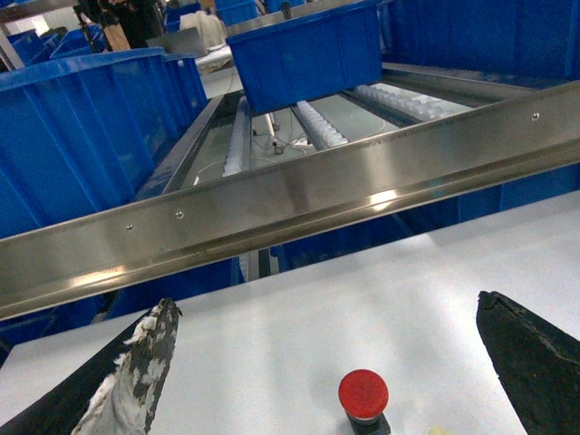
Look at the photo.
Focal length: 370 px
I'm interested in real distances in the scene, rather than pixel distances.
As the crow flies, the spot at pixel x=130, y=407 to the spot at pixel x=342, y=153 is 35 cm.
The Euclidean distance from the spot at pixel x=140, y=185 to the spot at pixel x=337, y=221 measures 24 cm.
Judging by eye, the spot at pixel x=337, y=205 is 43 cm from the camera.
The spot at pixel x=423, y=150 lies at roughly 41 cm from the camera.
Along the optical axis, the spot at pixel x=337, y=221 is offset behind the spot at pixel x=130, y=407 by 37 cm.
